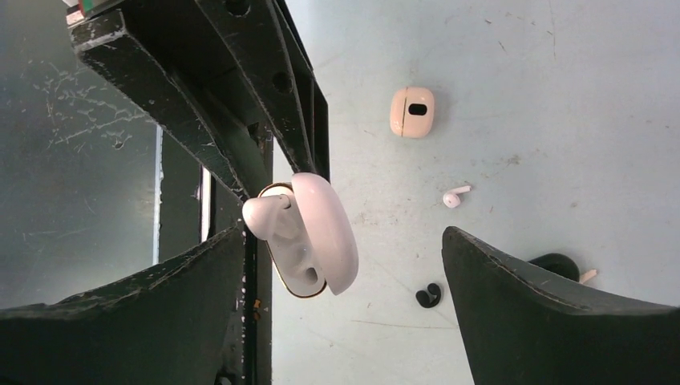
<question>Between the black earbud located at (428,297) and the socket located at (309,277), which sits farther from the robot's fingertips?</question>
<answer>the black earbud</answer>
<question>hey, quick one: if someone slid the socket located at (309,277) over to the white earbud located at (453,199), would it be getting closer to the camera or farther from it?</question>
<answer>farther</answer>
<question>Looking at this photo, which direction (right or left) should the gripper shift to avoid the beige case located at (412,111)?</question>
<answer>left</answer>
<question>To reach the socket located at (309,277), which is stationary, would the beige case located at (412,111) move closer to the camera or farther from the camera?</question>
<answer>closer</answer>
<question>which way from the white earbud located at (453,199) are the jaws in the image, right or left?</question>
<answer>left</answer>
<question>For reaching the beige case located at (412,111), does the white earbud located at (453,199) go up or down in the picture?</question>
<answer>up</answer>
